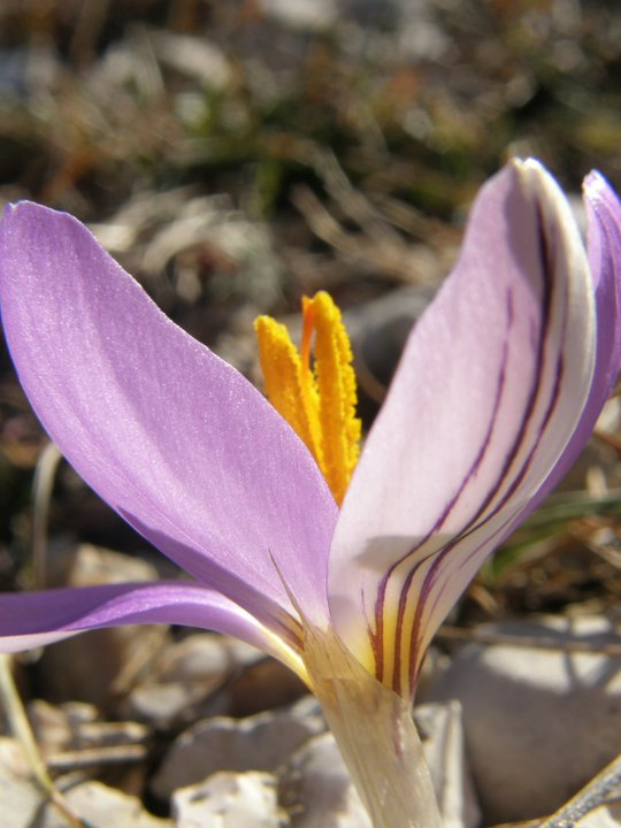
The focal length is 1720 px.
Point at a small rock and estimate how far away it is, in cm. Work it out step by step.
Position in the image: (237, 744)
Edges: (154, 779), (320, 717)
Apparent size = √((320 - 154)² + (779 - 717)²) = 177 px
Real size ≈ 1.5 cm
Depth = focal length × real size / apparent size = 1720 × 1.5 / 177 = 14.6 cm
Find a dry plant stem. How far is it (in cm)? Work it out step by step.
Position in the image: (43, 510)
Edges: (36, 588), (48, 443)
Apparent size = √((48 - 36)² + (588 - 443)²) = 145 px
Real size ≈ 1.4 cm
Depth = focal length × real size / apparent size = 1720 × 1.4 / 145 = 16.6 cm
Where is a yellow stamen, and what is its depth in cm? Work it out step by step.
Position in the image: (315, 388)
Edges: (304, 298), (340, 500)
Apparent size = √((340 - 304)² + (500 - 298)²) = 205 px
Real size ≈ 1.3 cm
Depth = focal length × real size / apparent size = 1720 × 1.3 / 205 = 10.9 cm
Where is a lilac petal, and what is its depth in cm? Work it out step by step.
Position in the image: (467, 423)
Edges: (370, 662), (559, 193)
Apparent size = √((559 - 370)² + (662 - 193)²) = 506 px
Real size ≈ 2.8 cm
Depth = focal length × real size / apparent size = 1720 × 2.8 / 506 = 9.5 cm
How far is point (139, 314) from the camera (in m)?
0.104
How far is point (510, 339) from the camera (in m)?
0.093
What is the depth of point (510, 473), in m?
0.099
